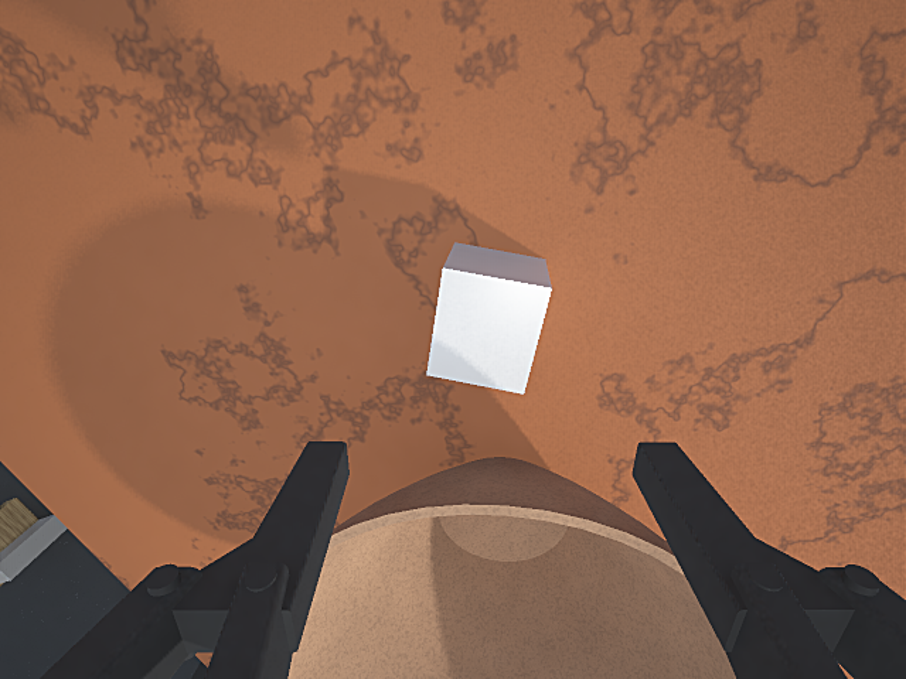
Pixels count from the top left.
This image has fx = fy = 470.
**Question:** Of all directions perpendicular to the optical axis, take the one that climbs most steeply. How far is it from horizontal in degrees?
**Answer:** 26 deg

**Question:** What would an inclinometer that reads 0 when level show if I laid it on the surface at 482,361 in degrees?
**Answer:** 0 deg

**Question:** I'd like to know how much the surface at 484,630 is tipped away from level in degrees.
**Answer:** 56 deg

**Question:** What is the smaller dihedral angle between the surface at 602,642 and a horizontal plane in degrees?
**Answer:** 57 deg

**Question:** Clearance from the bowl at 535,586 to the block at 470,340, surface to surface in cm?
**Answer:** 2.7 centimeters

